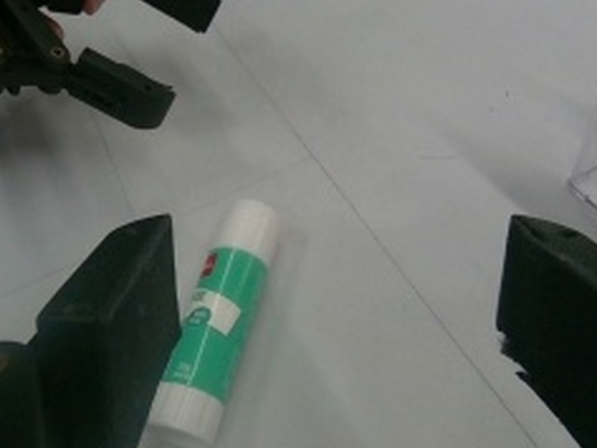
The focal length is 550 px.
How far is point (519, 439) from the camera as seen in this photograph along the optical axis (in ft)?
0.600

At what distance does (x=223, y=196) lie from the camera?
10.48 inches

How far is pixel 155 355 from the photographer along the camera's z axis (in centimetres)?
8.7

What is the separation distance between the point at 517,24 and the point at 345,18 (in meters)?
0.101

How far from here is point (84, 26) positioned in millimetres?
373

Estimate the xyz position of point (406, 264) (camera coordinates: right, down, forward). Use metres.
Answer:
(0.045, 0.017, 0.230)

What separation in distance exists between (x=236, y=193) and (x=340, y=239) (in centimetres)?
5.8

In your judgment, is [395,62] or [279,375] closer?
[279,375]

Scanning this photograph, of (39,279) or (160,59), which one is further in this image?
(160,59)

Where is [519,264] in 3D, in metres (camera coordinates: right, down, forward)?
(0.037, 0.007, 0.093)

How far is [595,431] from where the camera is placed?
0.255ft

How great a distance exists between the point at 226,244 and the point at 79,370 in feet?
0.483

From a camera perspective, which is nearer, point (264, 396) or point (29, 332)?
point (264, 396)

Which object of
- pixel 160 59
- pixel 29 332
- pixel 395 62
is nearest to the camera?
pixel 29 332

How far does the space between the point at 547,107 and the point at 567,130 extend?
0.018m

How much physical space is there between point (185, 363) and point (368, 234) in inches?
3.87

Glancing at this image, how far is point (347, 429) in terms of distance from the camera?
192mm

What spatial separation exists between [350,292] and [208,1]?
163mm

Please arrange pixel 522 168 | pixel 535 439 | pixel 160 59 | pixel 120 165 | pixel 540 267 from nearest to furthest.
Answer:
pixel 540 267 < pixel 535 439 < pixel 522 168 < pixel 120 165 < pixel 160 59

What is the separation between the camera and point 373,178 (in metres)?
0.261

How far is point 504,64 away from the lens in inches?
11.78

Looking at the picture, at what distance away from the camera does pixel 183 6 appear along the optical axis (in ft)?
0.916

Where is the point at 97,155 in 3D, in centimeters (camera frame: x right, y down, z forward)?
(-10.8, -3.7, 29.4)
